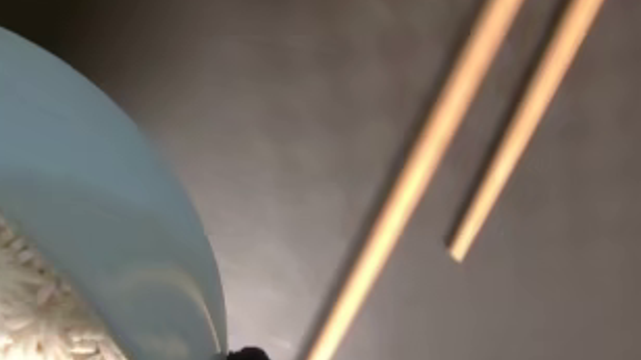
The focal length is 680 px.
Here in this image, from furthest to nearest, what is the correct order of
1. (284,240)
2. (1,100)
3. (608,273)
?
(608,273) > (284,240) > (1,100)

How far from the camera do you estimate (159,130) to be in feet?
0.62

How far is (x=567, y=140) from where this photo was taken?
221 millimetres

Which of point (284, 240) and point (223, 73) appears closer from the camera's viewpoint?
point (223, 73)

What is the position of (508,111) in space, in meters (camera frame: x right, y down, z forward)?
(0.055, -0.021, 0.213)

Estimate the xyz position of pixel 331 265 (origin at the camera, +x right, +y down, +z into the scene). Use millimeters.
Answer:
(3, 26, 216)

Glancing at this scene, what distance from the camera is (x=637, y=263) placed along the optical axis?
0.789ft

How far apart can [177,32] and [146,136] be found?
0.03m

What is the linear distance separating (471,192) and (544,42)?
0.05 m

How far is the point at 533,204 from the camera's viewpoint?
0.738 ft

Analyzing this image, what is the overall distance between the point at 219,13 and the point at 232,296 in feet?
0.28

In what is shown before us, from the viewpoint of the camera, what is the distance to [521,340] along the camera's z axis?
0.24m

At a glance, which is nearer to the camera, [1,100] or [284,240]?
[1,100]

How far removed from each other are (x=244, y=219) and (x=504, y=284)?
0.289 ft

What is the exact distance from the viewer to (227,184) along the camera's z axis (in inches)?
7.87

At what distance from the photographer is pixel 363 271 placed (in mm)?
219

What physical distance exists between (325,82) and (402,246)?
0.192ft

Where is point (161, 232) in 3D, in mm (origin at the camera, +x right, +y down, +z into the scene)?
(-20, 7, 85)

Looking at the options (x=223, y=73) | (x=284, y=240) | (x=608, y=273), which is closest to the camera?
(x=223, y=73)

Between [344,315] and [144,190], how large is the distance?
0.14 metres

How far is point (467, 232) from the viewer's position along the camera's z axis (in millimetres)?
223

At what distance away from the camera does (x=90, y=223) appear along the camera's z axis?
0.07m

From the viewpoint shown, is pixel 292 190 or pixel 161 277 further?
pixel 292 190
